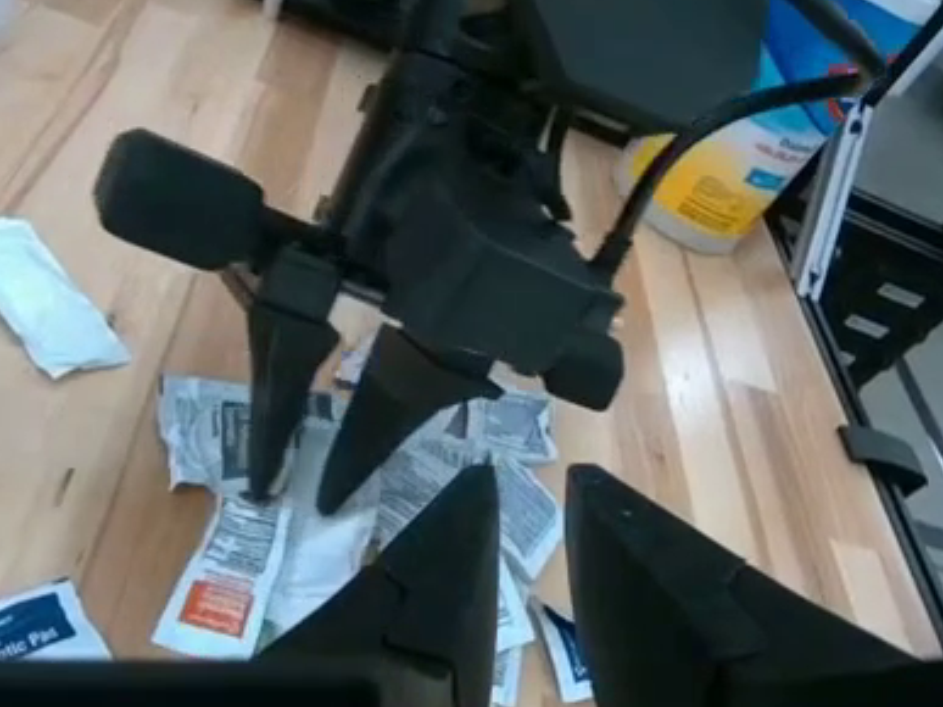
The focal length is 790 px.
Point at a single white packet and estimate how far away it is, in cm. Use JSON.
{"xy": [37, 296], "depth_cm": 31.3}
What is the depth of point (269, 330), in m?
0.245
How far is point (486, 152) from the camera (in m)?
0.232
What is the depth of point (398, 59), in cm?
23.6
